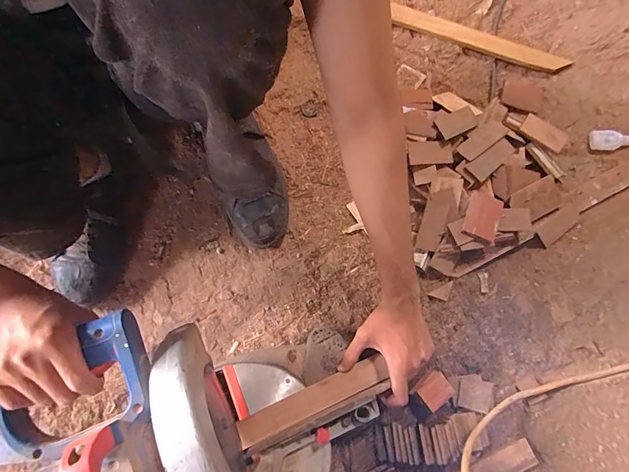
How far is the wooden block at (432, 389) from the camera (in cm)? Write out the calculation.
Opposite edges: (422, 400), (446, 378)
Real size ≈ 4.7 cm
Size in the image = √((446 - 422)² + (400 - 378)²) = 33 px
Focal length ≈ 380 px
Distance = focal length × real size / size in the image = 380 × 4.7 / 33 = 54.1 cm
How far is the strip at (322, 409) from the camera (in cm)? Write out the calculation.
Opposite edges: (241, 442), (387, 369)
Real size ≈ 22.3 cm
Size in the image = √((387 - 241)² + (442 - 369)²) = 163 px
Distance = focal length × real size / size in the image = 380 × 22.3 / 163 = 52.0 cm
